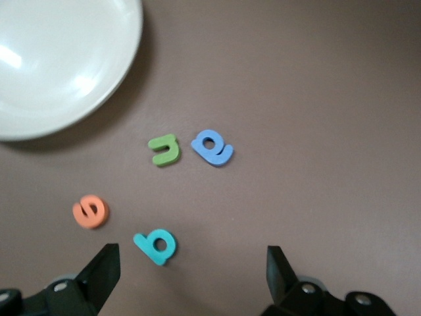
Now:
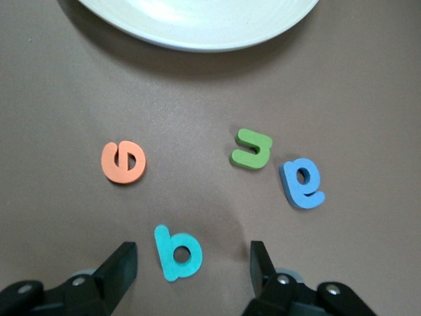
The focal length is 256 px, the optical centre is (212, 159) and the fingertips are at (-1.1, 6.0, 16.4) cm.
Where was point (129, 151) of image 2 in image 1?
[89, 201]
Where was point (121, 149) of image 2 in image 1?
[83, 203]
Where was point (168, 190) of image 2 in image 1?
[128, 210]
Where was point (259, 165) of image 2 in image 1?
[174, 156]
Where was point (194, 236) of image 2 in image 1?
[161, 228]
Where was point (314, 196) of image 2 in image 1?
[224, 151]
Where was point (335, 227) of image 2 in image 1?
[255, 161]
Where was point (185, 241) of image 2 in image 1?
[157, 235]
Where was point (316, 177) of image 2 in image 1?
[218, 137]
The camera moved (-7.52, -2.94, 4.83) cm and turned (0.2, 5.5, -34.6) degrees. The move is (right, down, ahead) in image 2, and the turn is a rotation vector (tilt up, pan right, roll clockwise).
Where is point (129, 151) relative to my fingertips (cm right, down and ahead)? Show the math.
In image 1: (89, 201)
Lens distortion: small
Without the rotation = (89, 201) rotated by (-0.2, -5.5, 34.6) degrees = (56, 115)
Disparity in x = 56 − 129 = -73 px
Pixels from centre = 56 − 212 = -156 px
Depth = (focal length × move right − pixels from centre × move ahead) / disparity = (256 × (-7.52) − (-156) × 4.83) / (-73) = (-1925.12 − (-753.48)) / (-73) = -1171.64 / (-73) = 16.0 cm
Right of the camera = (x − centre x) × depth / focal length = (129 − 212) × 16.0 / 256 = -5.2 cm
Down from the camera = (y − centre y) × depth / focal length = (151 − 159) × 16.0 / 256 = -0.5 cm
Offset = (right, down, depth) − fingertips = (-5.2, -0.5, 16.0) − (-1.1, 6.0, 16.4) = (-4.1, -6.5, -0.4) cm
Is that point where the fingertips would close? no
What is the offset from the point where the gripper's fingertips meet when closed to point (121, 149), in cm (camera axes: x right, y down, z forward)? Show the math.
In image 1: (83, 203)
Lens distortion: small
Without the rotation = (83, 203) rotated by (-0.2, -5.5, 34.6) degrees = (49, 113)
Disparity in x = 49 − 121 = -72 px
Pixels from centre = 49 − 212 = -163 px
Depth = (focal length × move right − pixels from centre × move ahead) / disparity = (256 × (-7.52) − (-163) × 4.83) / (-72) = (-1925.12 − (-787.29)) / (-72) = -1137.83 / (-72) = 15.8 cm
Right of the camera = (x − centre x) × depth / focal length = (121 − 212) × 15.8 / 256 = -5.6 cm
Down from the camera = (y − centre y) × depth / focal length = (149 − 159) × 15.8 / 256 = -0.6 cm
Offset = (right, down, depth) − fingertips = (-5.6, -0.6, 15.8) − (-1.1, 6.0, 16.4) = (-4.5, -6.6, -0.6) cm
Is that point where the fingertips would close? no
